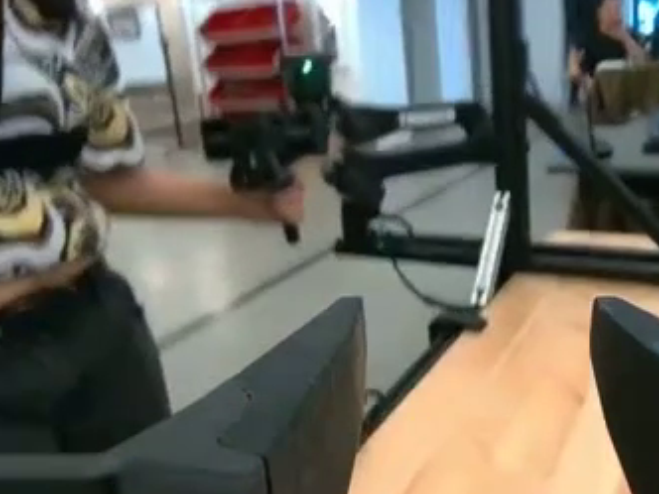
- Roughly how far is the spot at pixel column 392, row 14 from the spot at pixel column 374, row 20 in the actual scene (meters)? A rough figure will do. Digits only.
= 0.16
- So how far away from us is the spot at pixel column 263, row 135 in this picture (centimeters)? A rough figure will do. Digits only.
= 77
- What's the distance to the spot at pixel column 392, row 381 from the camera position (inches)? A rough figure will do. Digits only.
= 23
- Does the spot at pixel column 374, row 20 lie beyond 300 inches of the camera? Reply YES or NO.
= NO
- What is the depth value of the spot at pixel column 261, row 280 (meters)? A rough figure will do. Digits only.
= 3.46
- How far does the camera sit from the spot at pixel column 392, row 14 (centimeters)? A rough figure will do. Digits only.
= 507
